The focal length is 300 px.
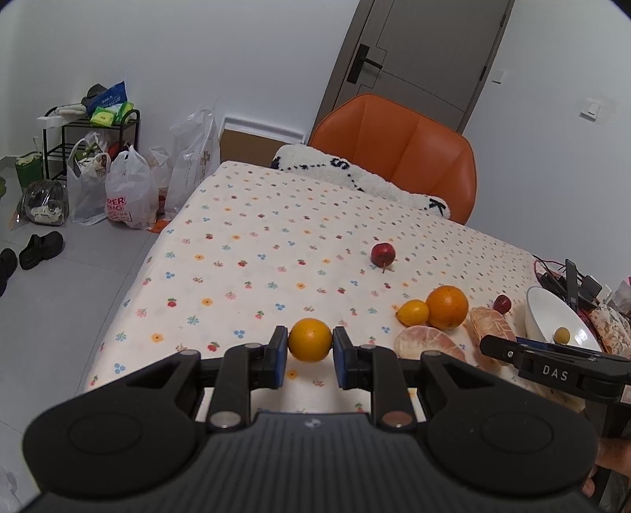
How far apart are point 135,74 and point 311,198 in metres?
1.595

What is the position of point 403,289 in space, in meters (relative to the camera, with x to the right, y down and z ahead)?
(0.094, 0.026, 0.293)

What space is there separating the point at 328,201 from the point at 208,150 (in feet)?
3.889

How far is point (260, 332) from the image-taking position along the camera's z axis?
0.197m

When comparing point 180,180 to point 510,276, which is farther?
point 180,180

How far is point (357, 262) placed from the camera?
30.4 centimetres

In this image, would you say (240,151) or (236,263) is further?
(240,151)

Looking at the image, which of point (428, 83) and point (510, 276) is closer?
point (510, 276)

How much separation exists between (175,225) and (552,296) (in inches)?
20.11

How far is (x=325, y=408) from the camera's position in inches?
6.54

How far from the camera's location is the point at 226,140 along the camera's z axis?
1.433m

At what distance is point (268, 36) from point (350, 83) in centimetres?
51.5

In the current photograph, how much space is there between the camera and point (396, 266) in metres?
0.322

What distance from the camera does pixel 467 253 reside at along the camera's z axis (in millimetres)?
428

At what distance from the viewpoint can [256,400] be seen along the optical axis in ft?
0.513

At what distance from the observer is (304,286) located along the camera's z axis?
249 mm

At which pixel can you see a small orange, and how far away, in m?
(310, 339), 0.146 m

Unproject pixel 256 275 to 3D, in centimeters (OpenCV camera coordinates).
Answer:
(-4.6, 0.9, 24.0)
